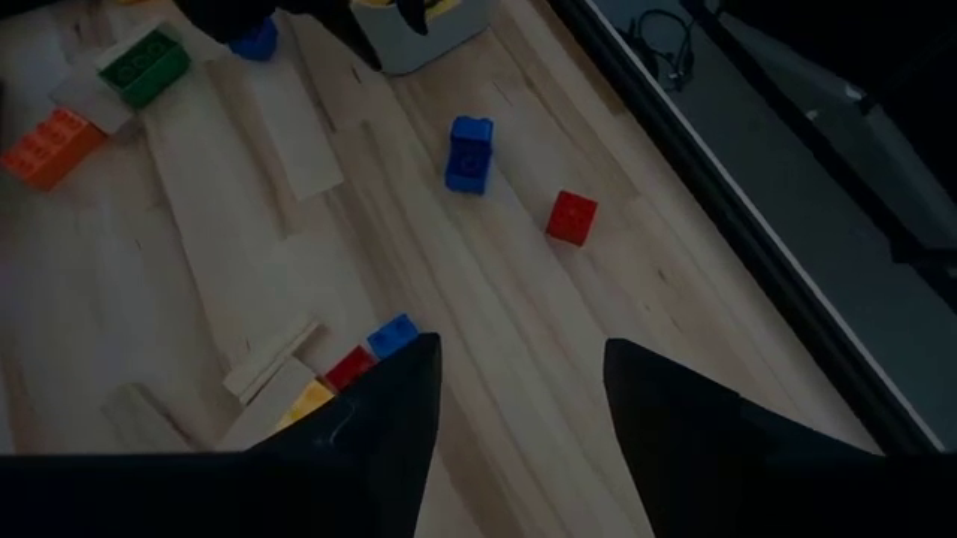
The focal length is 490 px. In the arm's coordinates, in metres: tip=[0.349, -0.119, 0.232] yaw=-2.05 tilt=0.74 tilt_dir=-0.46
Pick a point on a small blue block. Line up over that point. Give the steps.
Small blue block: pixel (470, 151)
Spot straight below the gripper: (501, 432)
Gap right in the picture: about -0.025 m
Gap up in the picture: about 0.210 m
Picture right, in the arm's axes = (cos(yaw), sin(yaw)) = (cos(-2.05), sin(-2.05)) = (-0.461, -0.887)
Picture up, in the arm's axes = (-sin(yaw), cos(yaw)) = (0.887, -0.461)
Move = gap right * picture right + gap up * picture up = -0.025 * (-0.461, -0.887) + 0.210 * (0.887, -0.461) = (0.198, -0.075) m
New position = tip + move = (0.349, -0.119) + (0.198, -0.075) = (0.547, -0.194) m
Length of the move = sqrt(0.198^2 + (-0.075)^2) = 0.212 m
Lined up already (within 0.02 m)? 0.212 >= 0.02, so no
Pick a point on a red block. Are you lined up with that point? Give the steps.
Red block: pixel (573, 211)
Spot straight below the gripper: (501, 432)
Gap right in the picture: about 0.055 m
Gap up in the picture: about 0.161 m
Picture right, in the arm's axes = (cos(yaw), sin(yaw)) = (cos(-2.05), sin(-2.05)) = (-0.461, -0.887)
Picture up, in the arm's axes = (-sin(yaw), cos(yaw)) = (0.887, -0.461)
Move = gap right * picture right + gap up * picture up = 0.055 * (-0.461, -0.887) + 0.161 * (0.887, -0.461) = (0.117, -0.123) m
New position = tip + move = (0.349, -0.119) + (0.117, -0.123) = (0.466, -0.242) m
Length of the move = sqrt(0.117^2 + (-0.123)^2) = 0.170 m
Lined up (within 0.02 m)? 0.170 >= 0.02, so no
